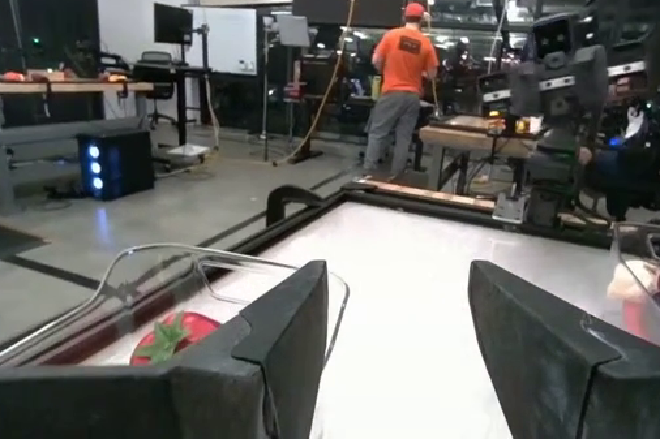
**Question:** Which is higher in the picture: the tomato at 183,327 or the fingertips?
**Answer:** the fingertips

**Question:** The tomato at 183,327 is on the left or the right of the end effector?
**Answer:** left

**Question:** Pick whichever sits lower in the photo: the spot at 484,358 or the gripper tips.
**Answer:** the spot at 484,358

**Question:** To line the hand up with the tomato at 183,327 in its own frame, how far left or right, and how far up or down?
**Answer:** left: 5.3in / down: 4.8in

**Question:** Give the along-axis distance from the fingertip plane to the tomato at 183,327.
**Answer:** about 5.9in

